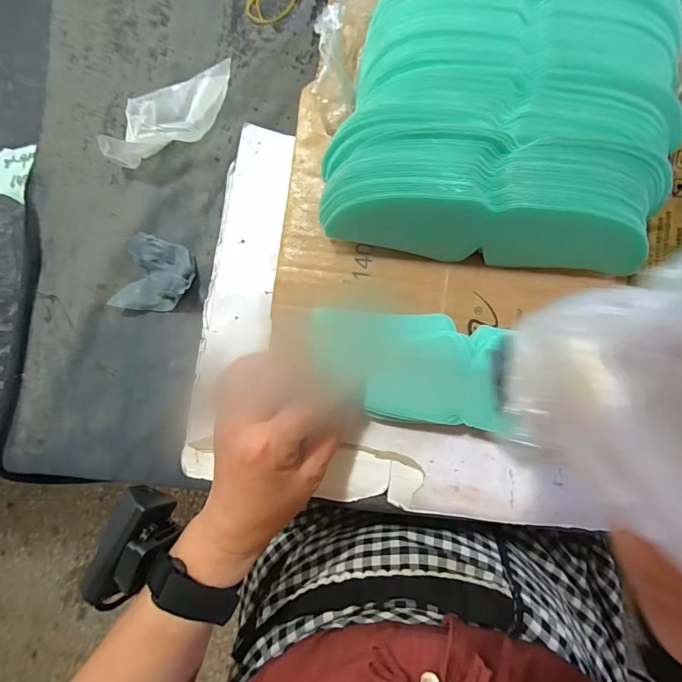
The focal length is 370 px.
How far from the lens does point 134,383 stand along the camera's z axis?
0.326 m

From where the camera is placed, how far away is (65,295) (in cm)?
32.6

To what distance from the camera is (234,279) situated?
1.053 feet

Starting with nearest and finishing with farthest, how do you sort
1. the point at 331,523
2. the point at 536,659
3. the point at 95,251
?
the point at 536,659 → the point at 95,251 → the point at 331,523

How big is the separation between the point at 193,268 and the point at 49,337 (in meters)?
0.130

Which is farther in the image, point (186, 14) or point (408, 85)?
point (186, 14)

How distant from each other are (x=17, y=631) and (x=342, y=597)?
1288mm

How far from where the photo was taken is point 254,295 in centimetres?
32.1

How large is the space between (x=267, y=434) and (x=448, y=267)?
0.191 m

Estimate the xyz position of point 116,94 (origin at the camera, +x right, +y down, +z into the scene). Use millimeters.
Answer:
(-197, -217, 335)

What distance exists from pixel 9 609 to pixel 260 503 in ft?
4.340

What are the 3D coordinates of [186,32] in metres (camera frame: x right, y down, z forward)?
(-0.137, -0.277, 0.336)

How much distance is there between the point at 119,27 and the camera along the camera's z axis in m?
0.340

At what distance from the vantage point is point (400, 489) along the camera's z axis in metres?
0.296

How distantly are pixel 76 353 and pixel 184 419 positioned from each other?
10.3 cm

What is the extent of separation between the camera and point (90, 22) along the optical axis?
0.341m

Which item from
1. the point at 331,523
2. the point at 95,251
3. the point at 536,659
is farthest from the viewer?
the point at 331,523

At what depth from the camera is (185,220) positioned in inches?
12.87

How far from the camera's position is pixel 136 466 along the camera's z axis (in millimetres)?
321

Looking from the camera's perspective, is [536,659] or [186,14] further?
[186,14]

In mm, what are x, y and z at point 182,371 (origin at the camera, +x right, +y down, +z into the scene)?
(-135, 26, 325)

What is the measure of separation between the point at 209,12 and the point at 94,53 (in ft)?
0.357

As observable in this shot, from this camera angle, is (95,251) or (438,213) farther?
(95,251)
